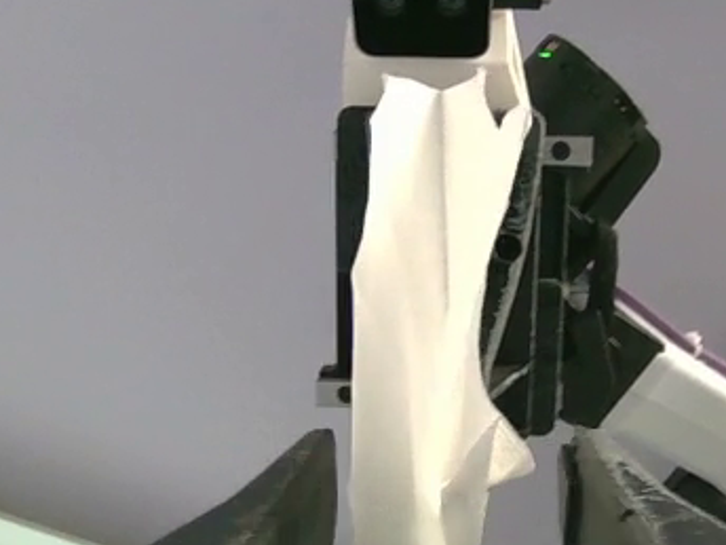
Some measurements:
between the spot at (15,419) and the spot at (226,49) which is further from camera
the spot at (15,419)
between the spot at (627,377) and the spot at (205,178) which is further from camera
the spot at (205,178)
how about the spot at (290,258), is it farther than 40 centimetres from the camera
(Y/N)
Y
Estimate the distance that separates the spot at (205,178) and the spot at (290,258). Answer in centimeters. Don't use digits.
ten centimetres
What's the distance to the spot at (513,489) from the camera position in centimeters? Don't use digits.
eighty-four centimetres
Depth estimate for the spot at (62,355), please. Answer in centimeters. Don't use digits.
eighty-one centimetres
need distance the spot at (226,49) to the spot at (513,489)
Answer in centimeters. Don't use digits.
fifty-one centimetres
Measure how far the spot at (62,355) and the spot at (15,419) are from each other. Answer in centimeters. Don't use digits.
eight centimetres
